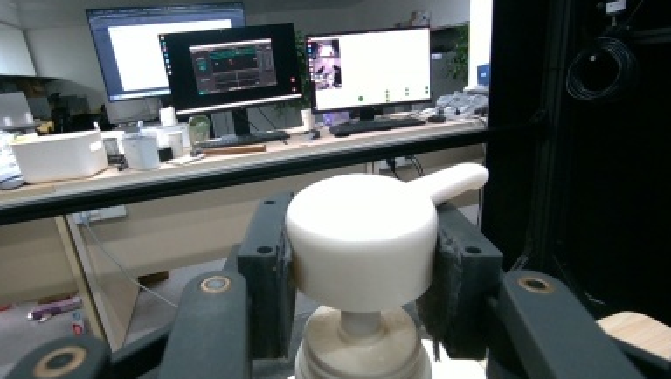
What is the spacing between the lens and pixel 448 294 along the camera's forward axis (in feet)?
0.264

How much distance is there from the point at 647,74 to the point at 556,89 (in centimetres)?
21.4

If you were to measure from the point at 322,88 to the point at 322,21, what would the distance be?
12.465 feet

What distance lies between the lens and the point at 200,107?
168.6 centimetres

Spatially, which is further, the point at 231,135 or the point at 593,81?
the point at 231,135

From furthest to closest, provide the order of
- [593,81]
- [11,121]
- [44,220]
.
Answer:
[11,121] > [44,220] > [593,81]

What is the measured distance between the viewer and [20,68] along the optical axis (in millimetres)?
4890

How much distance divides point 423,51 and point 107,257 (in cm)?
161.8

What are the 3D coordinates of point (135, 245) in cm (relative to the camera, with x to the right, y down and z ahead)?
(-76.1, 21.3, 140.5)

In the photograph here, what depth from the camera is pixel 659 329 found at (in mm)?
540

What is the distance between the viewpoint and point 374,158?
43.38 inches

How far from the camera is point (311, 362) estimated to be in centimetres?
9.5

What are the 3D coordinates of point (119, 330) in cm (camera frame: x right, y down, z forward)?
(-91.6, 60.1, 155.5)

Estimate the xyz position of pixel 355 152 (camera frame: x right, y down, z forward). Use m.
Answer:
(0.056, -0.103, 1.080)

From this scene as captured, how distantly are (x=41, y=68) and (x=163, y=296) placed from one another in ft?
15.964

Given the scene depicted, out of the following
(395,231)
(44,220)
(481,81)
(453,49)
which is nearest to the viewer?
(395,231)

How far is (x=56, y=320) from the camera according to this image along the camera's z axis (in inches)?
69.49

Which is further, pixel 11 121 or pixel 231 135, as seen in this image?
pixel 11 121

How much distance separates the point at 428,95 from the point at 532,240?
84.7 cm

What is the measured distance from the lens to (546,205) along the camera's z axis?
1316mm

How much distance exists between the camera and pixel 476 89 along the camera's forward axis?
208.9cm

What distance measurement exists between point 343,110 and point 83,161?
3.635ft

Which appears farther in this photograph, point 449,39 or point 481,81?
point 449,39
